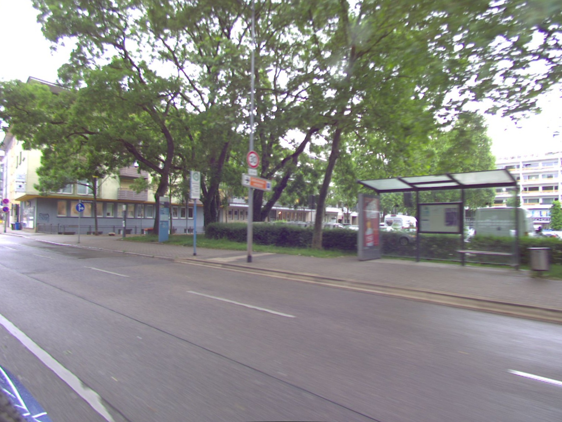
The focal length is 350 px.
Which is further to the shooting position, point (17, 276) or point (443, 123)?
point (17, 276)

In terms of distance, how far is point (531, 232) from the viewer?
12370 mm

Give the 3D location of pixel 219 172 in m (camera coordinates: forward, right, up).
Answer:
(23.91, -4.18, 2.52)

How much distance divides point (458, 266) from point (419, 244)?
5.14ft

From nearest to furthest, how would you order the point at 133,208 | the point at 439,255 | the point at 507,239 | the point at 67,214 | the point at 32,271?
the point at 32,271, the point at 507,239, the point at 439,255, the point at 67,214, the point at 133,208

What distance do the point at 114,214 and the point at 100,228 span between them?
8.23m

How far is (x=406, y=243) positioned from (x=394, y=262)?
137 inches

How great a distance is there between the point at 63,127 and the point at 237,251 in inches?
667

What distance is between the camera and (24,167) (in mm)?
38362

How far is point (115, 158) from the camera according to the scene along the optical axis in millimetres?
29711

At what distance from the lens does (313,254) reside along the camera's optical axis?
14247 millimetres

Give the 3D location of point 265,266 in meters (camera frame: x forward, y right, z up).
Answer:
(11.38, -0.50, -1.74)

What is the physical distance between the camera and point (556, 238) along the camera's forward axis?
37.9 feet

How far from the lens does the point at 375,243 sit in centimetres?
1277

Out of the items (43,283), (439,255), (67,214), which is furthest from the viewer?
(67,214)

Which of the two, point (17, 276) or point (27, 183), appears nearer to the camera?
point (17, 276)

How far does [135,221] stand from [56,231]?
12.9 metres

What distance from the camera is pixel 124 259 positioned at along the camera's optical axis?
1479 centimetres

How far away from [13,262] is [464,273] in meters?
14.6

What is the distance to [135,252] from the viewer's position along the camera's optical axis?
17.0 meters

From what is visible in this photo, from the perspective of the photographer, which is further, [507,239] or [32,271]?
[507,239]

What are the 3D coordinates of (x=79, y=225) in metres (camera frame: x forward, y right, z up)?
(40.71, -23.01, -1.61)

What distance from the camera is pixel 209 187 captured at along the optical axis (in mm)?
26200
